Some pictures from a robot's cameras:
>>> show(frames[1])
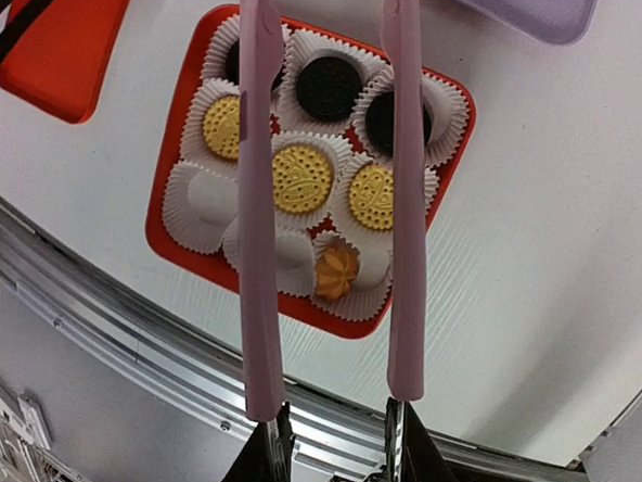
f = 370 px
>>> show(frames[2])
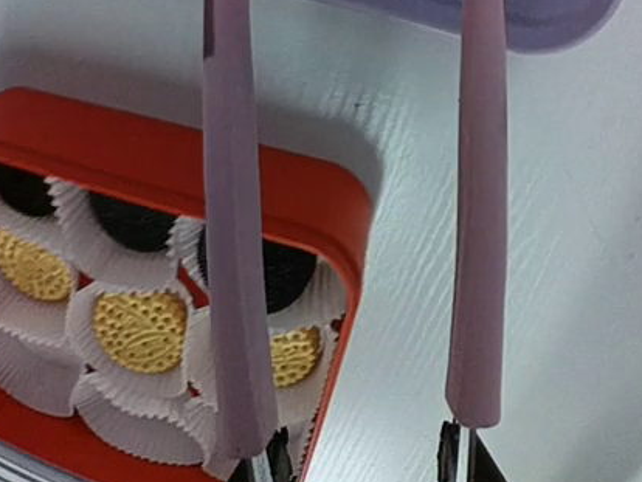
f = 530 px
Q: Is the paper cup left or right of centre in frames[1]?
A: Left.
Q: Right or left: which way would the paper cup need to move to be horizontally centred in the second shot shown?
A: Right.
